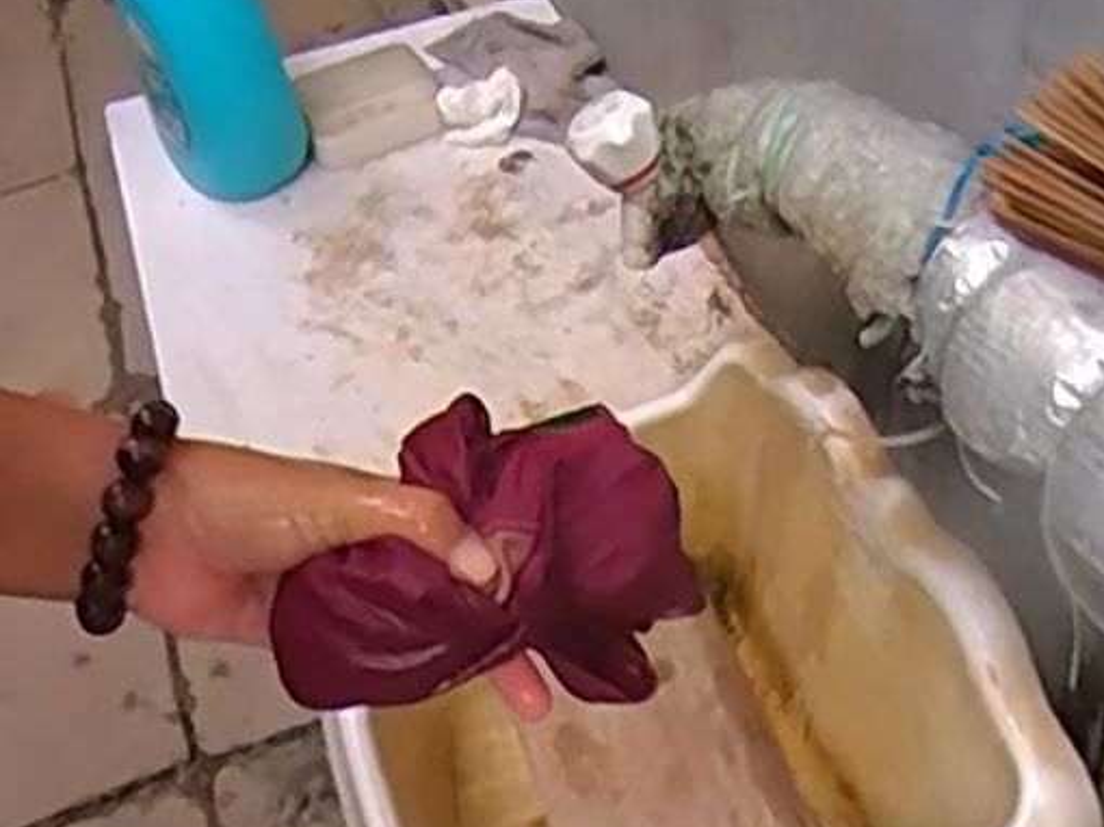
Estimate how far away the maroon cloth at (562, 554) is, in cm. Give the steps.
Opposite edges: (275, 590), (703, 593)
Physical size ≈ 14.9 cm
Size in the image = √((703 − 275)² + (593 − 590)²) = 428 px
Focal length ≈ 1320 px
Distance from the camera = focal length × physical size / size in the image = 1320 × 14.9 / 428 = 46.0 cm
